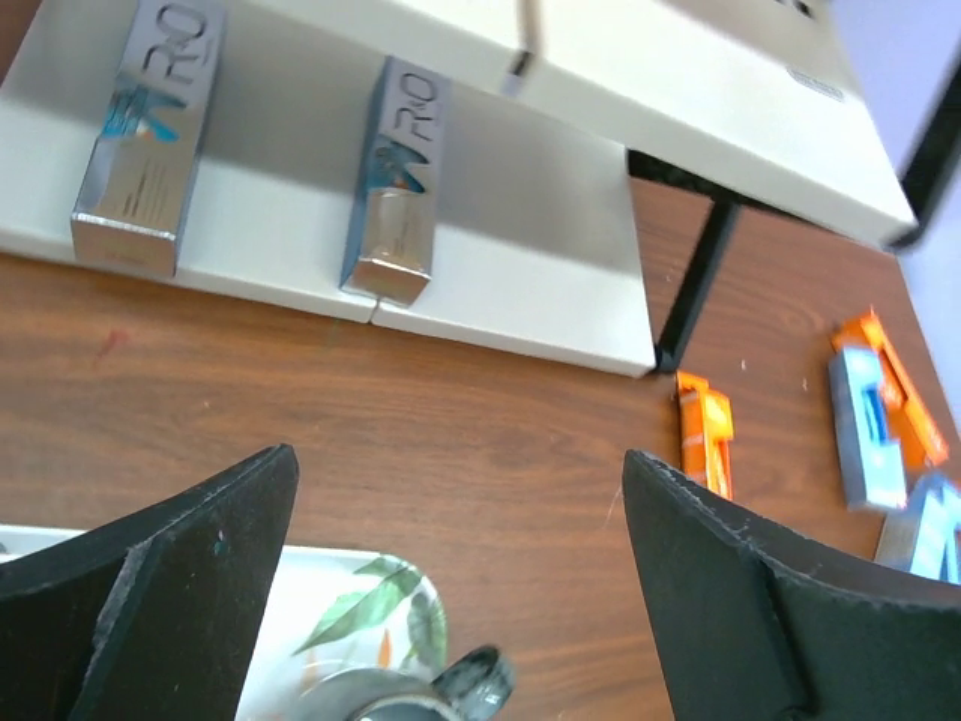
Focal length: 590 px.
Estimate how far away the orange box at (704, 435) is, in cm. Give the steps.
True size ≈ 4.3 cm
Opposite edges: (682, 437), (733, 434)
Size in the image = sqrt((733 - 682)^2 + (437 - 434)^2) = 51 px
Depth = focal length * true size / size in the image = 590 * 4.3 / 51 = 49.7 cm
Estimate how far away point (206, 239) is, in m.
0.351
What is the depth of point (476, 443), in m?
0.409
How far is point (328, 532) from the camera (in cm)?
34.5
